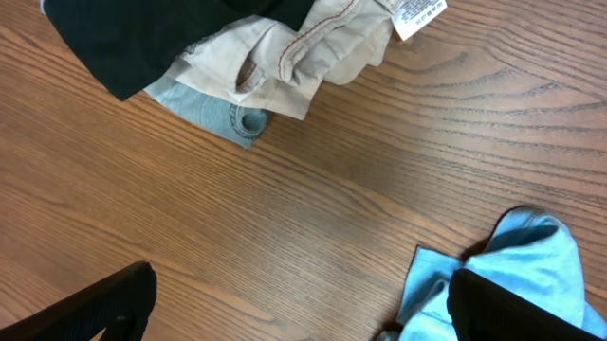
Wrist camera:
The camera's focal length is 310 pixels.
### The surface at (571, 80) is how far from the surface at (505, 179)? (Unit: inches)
3.1 in.

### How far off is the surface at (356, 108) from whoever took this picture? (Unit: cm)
24.6 cm.

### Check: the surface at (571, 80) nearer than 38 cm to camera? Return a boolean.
True

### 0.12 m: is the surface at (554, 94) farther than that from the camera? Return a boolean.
True

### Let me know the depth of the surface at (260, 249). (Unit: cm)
29.5 cm.

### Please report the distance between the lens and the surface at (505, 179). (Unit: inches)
9.0 in.

